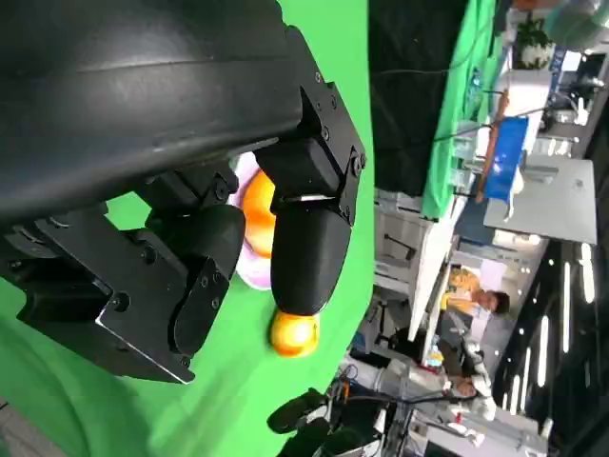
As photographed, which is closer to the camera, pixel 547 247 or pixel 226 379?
pixel 226 379

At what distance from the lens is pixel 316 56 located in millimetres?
435

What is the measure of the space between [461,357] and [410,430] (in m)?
0.698

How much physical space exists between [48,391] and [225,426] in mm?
245

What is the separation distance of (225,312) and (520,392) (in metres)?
5.570

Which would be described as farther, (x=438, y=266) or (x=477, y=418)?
(x=477, y=418)

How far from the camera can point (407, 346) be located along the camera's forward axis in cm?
318.8

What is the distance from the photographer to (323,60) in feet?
1.482

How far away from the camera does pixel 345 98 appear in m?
0.538

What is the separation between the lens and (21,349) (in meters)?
0.210

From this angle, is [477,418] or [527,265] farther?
[527,265]

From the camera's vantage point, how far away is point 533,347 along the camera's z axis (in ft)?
16.372

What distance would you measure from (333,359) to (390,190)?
23.71 inches

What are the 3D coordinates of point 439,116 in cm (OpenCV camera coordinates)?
(32.8, -28.9, 94.9)

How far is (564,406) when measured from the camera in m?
4.127

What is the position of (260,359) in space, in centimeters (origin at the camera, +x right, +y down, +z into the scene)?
(-6.2, 16.4, 47.2)

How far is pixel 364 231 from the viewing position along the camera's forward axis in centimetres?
75.9
